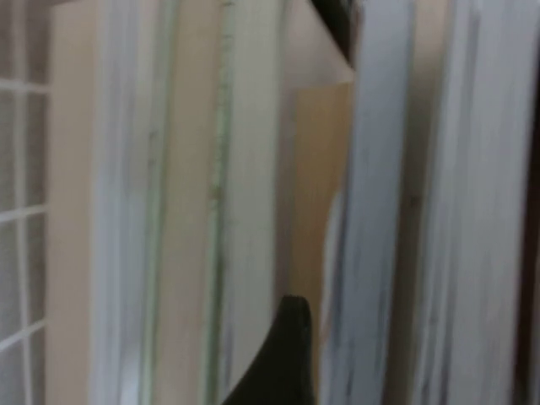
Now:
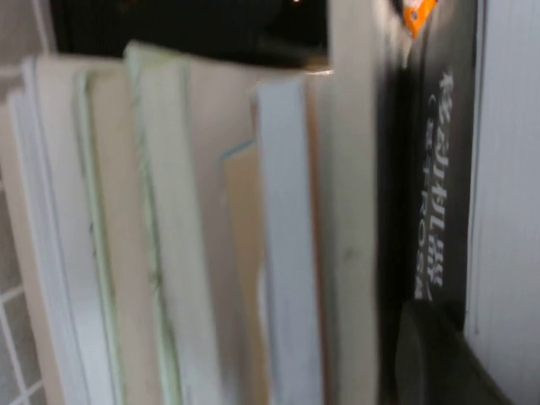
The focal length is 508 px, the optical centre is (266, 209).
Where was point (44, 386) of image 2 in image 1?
[46, 327]
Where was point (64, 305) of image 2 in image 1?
[111, 210]
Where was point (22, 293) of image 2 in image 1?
[42, 213]
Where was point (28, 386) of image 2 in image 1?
[32, 320]
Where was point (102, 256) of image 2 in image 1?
[160, 164]
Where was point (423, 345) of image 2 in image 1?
on the gripper
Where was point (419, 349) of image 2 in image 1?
on the gripper
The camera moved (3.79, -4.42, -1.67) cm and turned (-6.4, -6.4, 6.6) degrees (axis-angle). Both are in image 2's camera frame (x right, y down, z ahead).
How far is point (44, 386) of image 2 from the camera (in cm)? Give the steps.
In image 1: (46, 327)
Lens distortion: small
Corrected for the turn = (46, 327) rotated by (6.4, 6.4, -6.6) degrees = (125, 285)
Parallax in y = 285 − 386 = -101 px
Pixels from centre = 285 − 209 = 76 px
Depth = (focal length × move down − pixels from centre × move ahead) ÷ parallax = (508 × (-4.42) − 76 × (-1.67)) ÷ (-101) = (-2245.36 − (-126.92)) ÷ (-101) = -2118.44 ÷ (-101) = 21.0 cm
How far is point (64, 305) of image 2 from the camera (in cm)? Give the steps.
In image 1: (111, 210)
Lens distortion: small
Corrected for the turn = (111, 210) rotated by (6.4, 6.4, -6.6) degrees = (169, 168)
Parallax in y = 168 − 305 = -137 px
Pixels from centre = 168 − 209 = -41 px
Depth = (focal length × move down − pixels from centre × move ahead) ÷ parallax = (508 × (-4.42) − (-41) × (-1.67)) ÷ (-137) = (-2245.36 − 68.47) ÷ (-137) = -2313.83 ÷ (-137) = 16.9 cm
